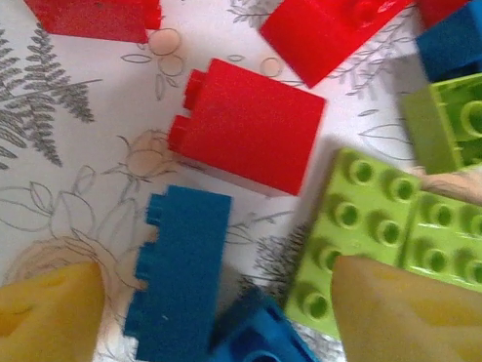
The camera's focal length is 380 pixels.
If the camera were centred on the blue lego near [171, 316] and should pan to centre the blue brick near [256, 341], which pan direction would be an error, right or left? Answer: Left.
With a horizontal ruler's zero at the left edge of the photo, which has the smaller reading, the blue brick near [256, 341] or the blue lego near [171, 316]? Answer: The blue lego.
